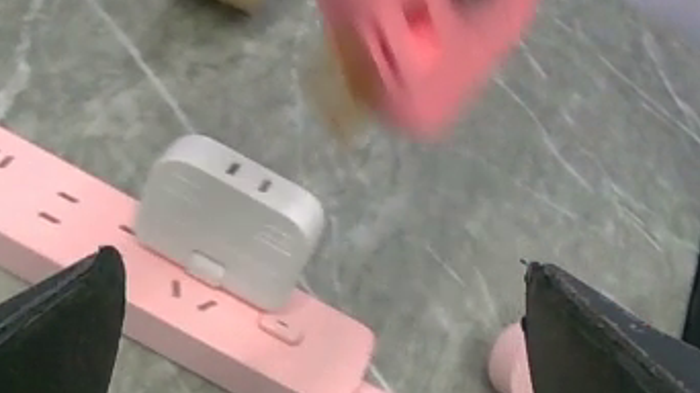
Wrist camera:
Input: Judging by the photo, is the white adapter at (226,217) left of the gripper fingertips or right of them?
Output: Left.
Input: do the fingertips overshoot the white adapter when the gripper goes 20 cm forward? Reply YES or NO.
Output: YES.
